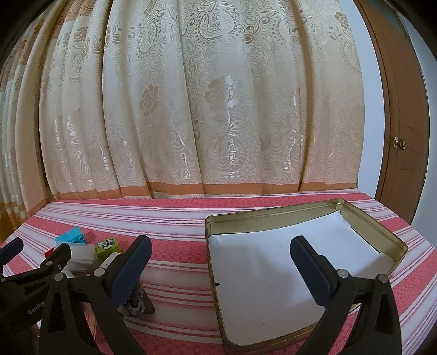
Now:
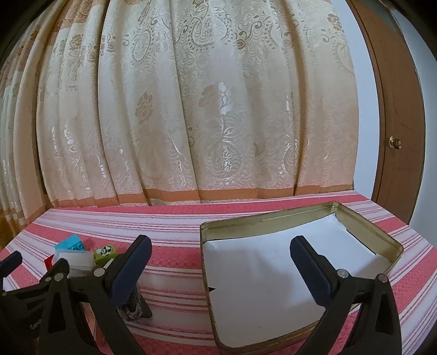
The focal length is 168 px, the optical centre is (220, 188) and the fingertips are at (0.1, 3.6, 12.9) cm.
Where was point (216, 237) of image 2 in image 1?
[221, 232]
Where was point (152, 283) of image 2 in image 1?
[155, 278]
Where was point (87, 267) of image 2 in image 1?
[88, 260]
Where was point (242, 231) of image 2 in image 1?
[248, 226]
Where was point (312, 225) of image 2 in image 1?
[317, 221]
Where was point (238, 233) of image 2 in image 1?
[243, 227]
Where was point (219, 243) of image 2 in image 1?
[224, 238]
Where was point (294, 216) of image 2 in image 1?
[299, 212]
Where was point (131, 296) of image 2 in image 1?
[133, 291]
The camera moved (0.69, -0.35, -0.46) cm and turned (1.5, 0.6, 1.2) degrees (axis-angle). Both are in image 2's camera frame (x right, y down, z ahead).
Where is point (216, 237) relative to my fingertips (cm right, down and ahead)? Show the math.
Match in image 1: (221, 232)
Lens distortion: small
Without the rotation = (221, 232) rotated by (-1.5, -0.6, -1.2) degrees = (220, 237)
Parallax in x = 220 - 216 = 4 px, too small to triangulate
Estimated depth ~ 27.0 cm
Right of the camera ~ -0.6 cm
Down from the camera ~ 8.2 cm
Offset = (right, down, depth) - fingertips = (-0.6, 8.2, 27.0) - (0.1, 3.6, 12.9) = (-0.7, 4.6, 14.1) cm
If I closed now, would that point be between the fingertips? no
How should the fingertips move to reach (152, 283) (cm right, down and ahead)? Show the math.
Match in image 1: (155, 278)
Lens distortion: too large to triangulate
Estimated depth ~ 19.7 cm
Right of the camera ~ -9.6 cm
Down from the camera ~ 13.5 cm
Offset = (right, down, depth) - fingertips = (-9.6, 13.5, 19.7) - (0.1, 3.6, 12.9) = (-9.7, 9.9, 6.8) cm
If I closed now, would that point be between the fingertips? no
